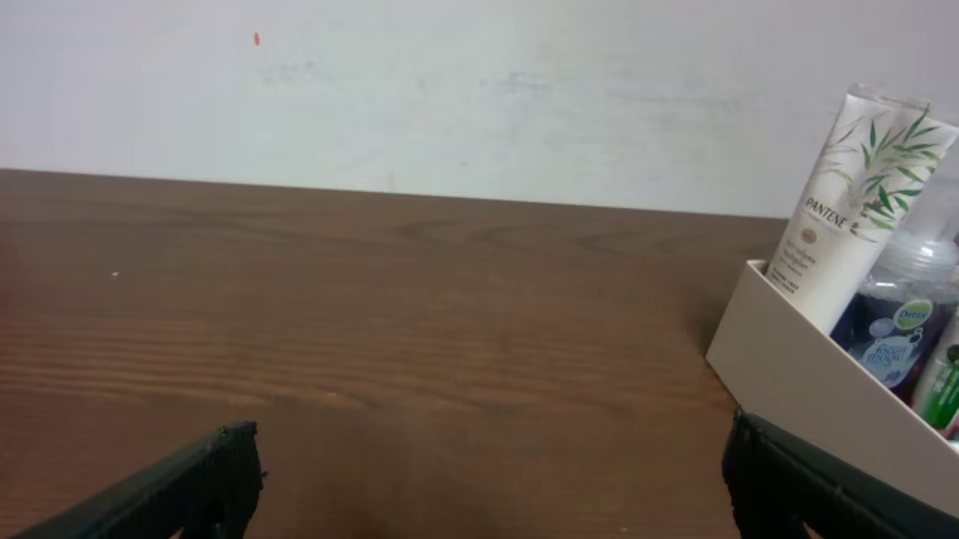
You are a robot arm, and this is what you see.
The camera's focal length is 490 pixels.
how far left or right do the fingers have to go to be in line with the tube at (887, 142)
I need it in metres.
Right by 0.216 m.

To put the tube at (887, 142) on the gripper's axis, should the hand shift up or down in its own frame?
Up.

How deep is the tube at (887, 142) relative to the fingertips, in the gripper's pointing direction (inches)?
Roughly 7.5 in.

